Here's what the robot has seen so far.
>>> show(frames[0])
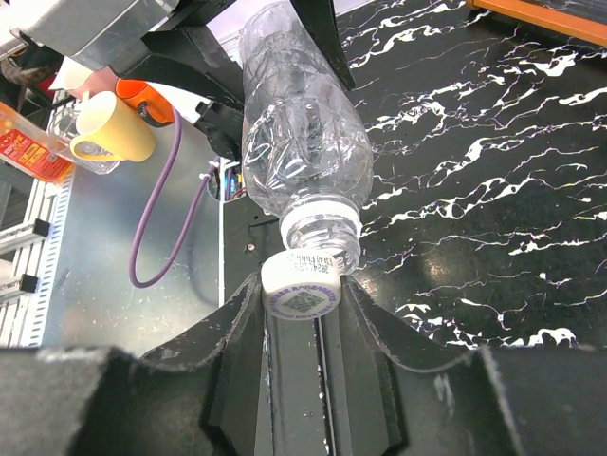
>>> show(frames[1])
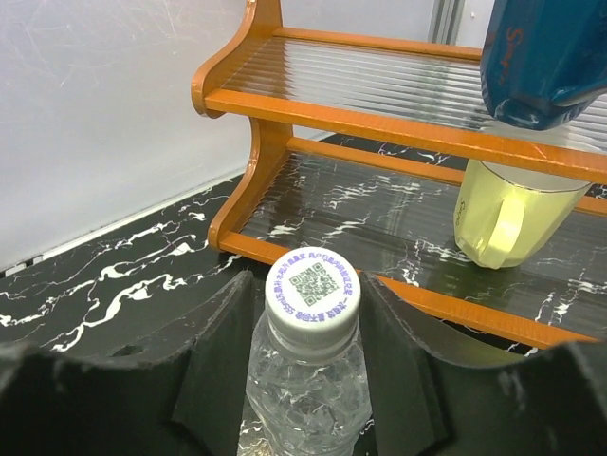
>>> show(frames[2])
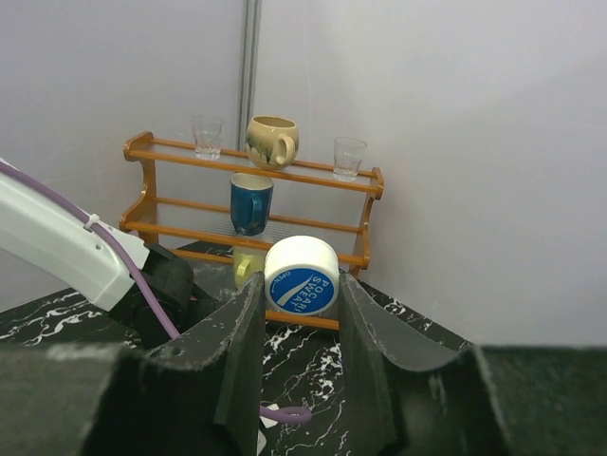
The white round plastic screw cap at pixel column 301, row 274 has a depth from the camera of 13.3 centimeters.
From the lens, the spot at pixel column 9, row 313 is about 69.0 centimeters away.
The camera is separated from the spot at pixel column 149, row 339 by 36.7 centimeters.
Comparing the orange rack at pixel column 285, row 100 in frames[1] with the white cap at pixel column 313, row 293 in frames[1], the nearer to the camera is the white cap.
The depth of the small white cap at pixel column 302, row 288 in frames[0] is 12.5 centimeters.
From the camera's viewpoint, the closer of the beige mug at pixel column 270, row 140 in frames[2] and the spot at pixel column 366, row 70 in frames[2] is the beige mug at pixel column 270, row 140 in frames[2].
